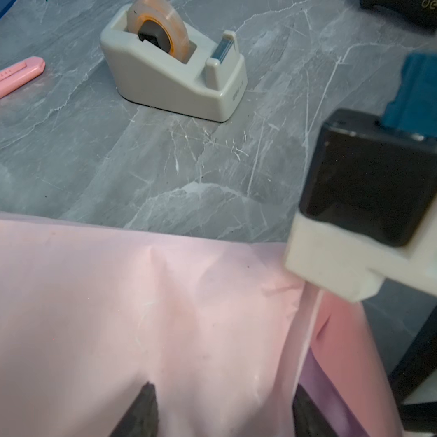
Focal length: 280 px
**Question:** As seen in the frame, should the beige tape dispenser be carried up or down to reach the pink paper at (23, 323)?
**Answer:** Down

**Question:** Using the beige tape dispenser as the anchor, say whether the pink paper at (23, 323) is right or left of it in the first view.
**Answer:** Left

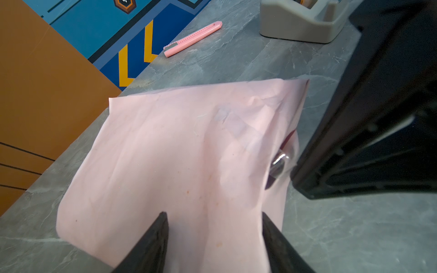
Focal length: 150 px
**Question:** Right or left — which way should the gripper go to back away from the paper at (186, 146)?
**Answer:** Right

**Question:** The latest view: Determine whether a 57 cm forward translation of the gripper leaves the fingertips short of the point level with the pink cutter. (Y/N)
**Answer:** N

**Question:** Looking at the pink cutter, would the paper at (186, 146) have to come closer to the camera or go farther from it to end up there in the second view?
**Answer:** Farther

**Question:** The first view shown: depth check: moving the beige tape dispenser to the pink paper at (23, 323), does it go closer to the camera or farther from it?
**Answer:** Closer

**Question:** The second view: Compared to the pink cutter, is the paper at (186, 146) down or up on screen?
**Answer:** Down

